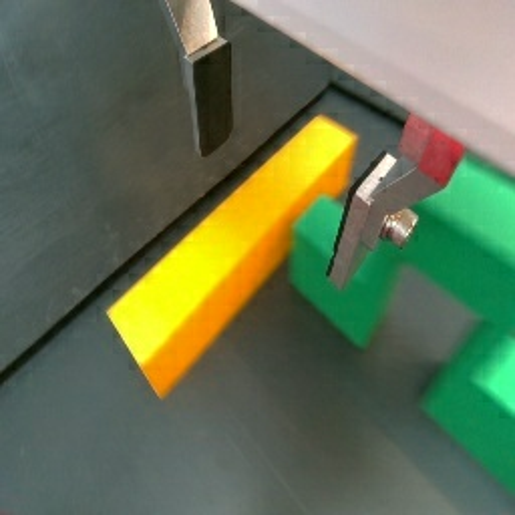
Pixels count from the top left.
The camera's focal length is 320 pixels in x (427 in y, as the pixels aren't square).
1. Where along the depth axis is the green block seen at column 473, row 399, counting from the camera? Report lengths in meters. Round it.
Close to 0.15 m.
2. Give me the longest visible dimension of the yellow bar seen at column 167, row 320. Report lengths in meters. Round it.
I'd put the yellow bar seen at column 167, row 320 at 0.20 m.
